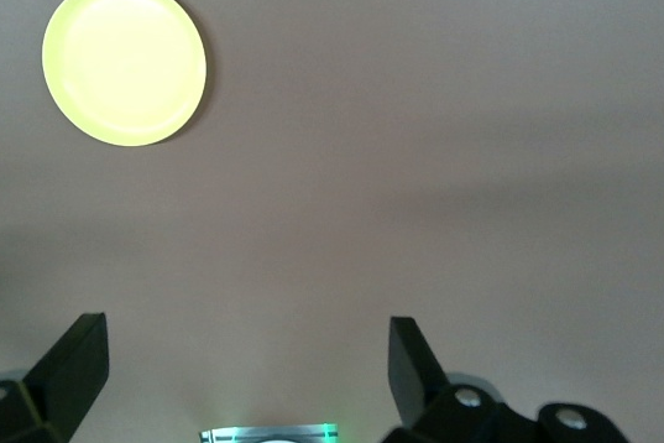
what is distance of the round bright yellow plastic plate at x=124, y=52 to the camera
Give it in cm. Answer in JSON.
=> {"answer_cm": 54}
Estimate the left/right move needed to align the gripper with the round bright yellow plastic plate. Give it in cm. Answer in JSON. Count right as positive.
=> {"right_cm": -17}
